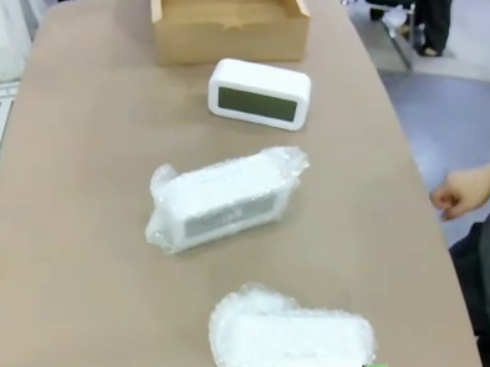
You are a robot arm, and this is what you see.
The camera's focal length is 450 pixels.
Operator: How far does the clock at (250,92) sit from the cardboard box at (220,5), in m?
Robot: 0.322 m.
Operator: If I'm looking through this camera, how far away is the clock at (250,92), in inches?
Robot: 22.8 in.
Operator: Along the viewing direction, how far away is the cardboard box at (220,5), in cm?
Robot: 77.1 cm.
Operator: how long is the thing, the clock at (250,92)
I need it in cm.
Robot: 13.5 cm.
